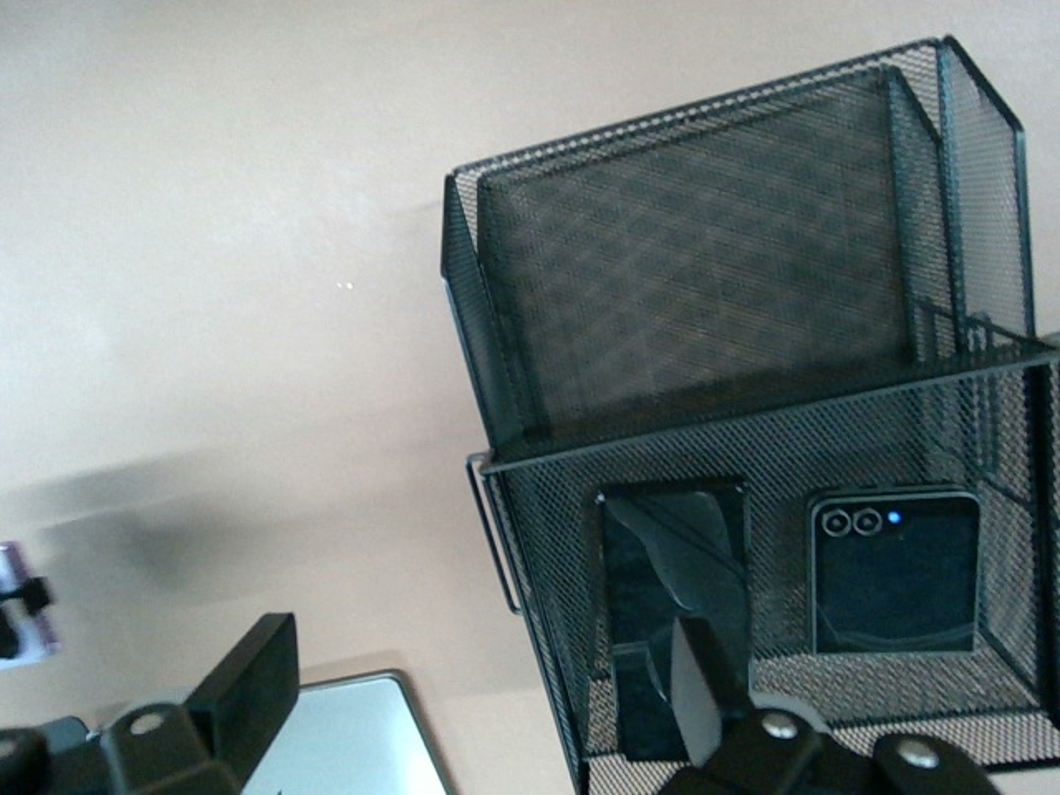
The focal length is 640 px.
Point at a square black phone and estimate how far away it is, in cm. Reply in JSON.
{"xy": [891, 550], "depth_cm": 28.8}
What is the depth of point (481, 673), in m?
0.504
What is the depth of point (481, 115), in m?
0.391
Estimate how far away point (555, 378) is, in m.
0.431
